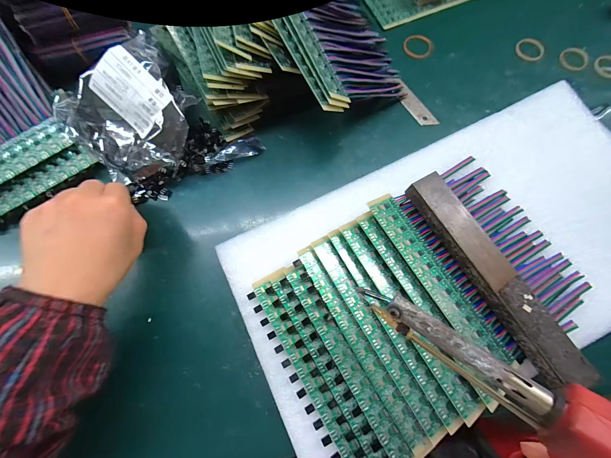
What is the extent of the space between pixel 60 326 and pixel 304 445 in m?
0.186

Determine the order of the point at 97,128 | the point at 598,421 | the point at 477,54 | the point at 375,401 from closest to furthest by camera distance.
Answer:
1. the point at 598,421
2. the point at 375,401
3. the point at 97,128
4. the point at 477,54

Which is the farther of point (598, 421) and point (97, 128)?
point (97, 128)

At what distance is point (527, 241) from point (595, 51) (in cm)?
27.7

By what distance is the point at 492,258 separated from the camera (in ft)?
0.708

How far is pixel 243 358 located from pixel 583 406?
213 millimetres

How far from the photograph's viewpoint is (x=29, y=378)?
15.5cm

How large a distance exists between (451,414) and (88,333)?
257 millimetres

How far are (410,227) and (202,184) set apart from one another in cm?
21.1

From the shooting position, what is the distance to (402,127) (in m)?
0.297

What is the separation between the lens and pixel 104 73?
9.57 inches

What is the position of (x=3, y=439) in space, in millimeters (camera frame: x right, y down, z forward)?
(-162, 113, 146)

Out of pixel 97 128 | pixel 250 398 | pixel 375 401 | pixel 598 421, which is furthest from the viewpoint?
pixel 97 128

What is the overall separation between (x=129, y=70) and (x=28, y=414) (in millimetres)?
260

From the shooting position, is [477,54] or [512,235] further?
[477,54]

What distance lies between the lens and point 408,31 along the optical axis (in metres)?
0.329

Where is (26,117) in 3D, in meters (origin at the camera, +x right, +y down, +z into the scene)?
(-0.281, -0.112, 0.274)

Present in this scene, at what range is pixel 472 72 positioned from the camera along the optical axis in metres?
0.316

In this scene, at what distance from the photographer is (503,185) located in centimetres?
25.7

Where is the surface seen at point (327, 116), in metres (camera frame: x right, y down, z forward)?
(0.024, -0.125, 0.302)

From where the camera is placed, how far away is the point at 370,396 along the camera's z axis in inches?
7.98

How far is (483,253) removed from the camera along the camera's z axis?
0.713 feet

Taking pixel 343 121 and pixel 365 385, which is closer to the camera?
pixel 365 385
